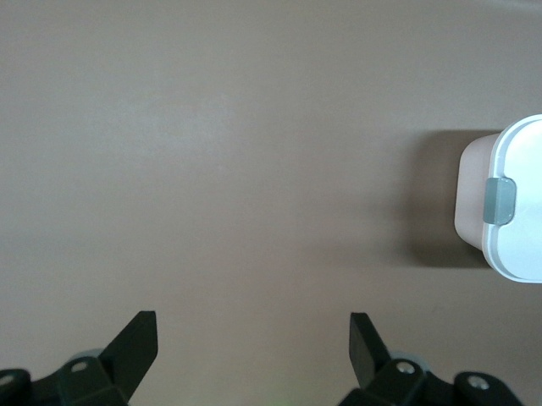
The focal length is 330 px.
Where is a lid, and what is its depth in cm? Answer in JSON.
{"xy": [512, 207], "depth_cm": 45.2}
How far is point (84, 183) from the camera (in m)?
0.608
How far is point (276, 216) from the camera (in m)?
0.612
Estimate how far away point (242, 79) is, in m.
0.580
